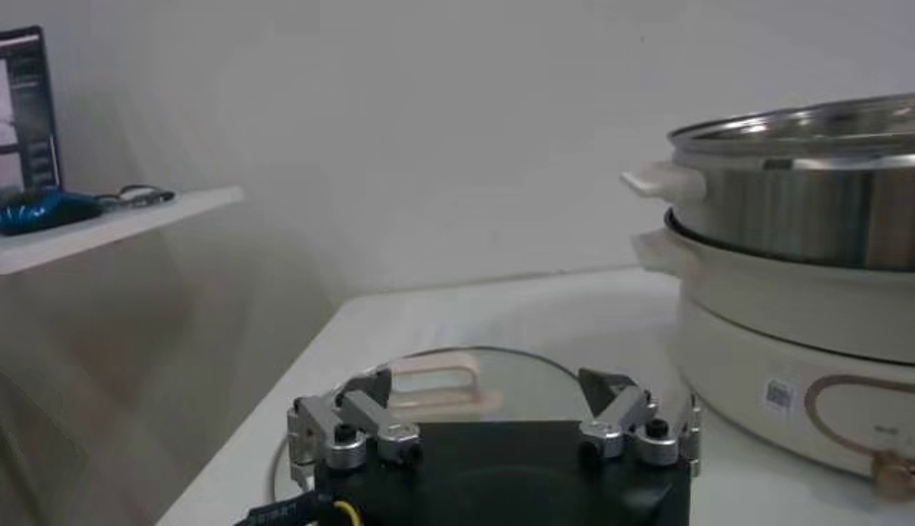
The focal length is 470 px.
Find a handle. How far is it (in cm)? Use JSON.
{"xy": [665, 256], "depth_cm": 36.5}
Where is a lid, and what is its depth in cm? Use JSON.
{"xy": [792, 125], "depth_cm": 45.5}
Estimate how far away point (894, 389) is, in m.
0.261
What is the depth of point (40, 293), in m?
0.859
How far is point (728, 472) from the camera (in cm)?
32.0
